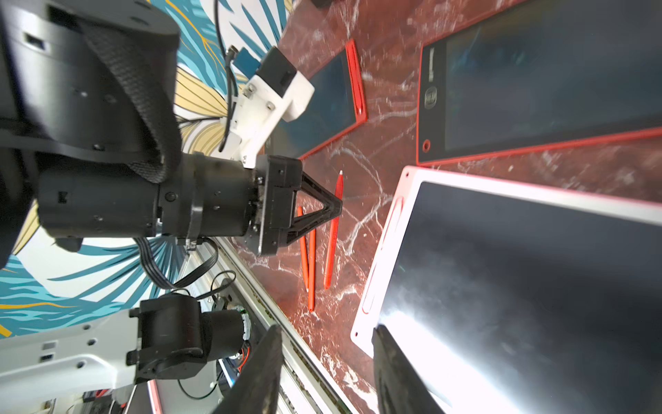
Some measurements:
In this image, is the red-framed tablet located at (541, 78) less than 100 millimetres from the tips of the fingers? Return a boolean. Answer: False
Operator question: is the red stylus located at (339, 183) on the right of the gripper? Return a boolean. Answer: True
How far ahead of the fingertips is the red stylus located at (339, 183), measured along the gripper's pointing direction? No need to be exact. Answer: 8 inches.
